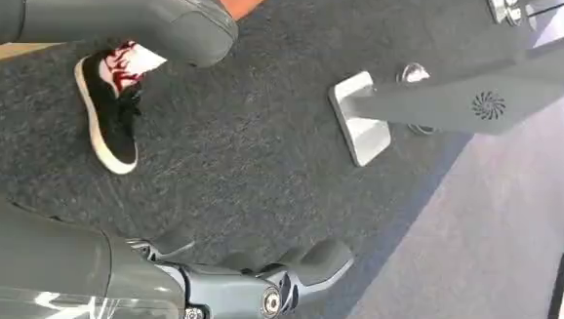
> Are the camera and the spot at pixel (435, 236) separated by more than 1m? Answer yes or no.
yes
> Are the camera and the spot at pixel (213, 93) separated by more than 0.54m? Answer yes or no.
yes
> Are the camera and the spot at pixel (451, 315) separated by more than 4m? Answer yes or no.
no
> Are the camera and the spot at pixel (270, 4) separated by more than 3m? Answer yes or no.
no
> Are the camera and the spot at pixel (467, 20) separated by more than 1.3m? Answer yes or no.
yes
